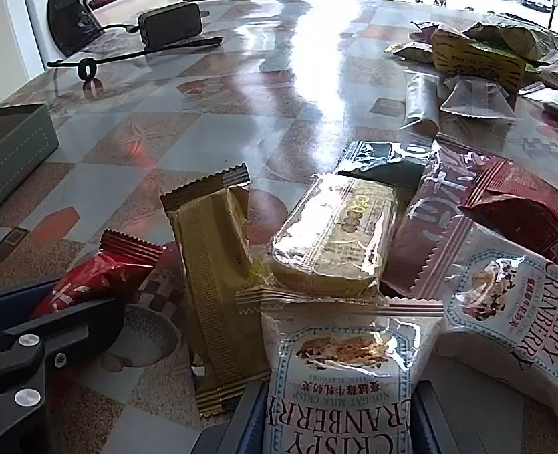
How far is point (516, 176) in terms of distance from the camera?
14.8 cm

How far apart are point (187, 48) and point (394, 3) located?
274mm

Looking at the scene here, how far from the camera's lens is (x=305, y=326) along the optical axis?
0.111 metres

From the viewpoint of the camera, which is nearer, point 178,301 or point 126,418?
point 126,418

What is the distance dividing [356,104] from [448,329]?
0.177m

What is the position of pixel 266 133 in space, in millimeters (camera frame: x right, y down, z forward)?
(-8, -53, 231)

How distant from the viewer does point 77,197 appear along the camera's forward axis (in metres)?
0.210

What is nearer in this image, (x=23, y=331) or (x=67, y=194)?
(x=23, y=331)

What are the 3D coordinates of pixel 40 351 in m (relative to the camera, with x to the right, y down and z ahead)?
(-0.069, 0.031, 0.098)

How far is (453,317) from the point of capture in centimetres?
11.1

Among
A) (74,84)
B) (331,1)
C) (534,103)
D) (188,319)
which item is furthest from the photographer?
(331,1)

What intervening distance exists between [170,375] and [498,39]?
0.388 m

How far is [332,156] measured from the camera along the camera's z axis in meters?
0.207

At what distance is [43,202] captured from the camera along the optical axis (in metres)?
0.215

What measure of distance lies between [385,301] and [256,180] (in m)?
0.104

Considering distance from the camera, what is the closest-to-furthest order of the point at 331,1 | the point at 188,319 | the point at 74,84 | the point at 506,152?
the point at 188,319 → the point at 506,152 → the point at 74,84 → the point at 331,1

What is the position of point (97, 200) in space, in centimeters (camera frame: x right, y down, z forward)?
(-9.6, -1.6, 20.4)

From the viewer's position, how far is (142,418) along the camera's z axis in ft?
0.380

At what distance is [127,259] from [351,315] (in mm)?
85

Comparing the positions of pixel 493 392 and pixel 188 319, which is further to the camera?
pixel 188 319

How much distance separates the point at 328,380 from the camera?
9.6cm

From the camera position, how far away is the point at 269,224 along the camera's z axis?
173mm

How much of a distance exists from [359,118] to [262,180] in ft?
0.257
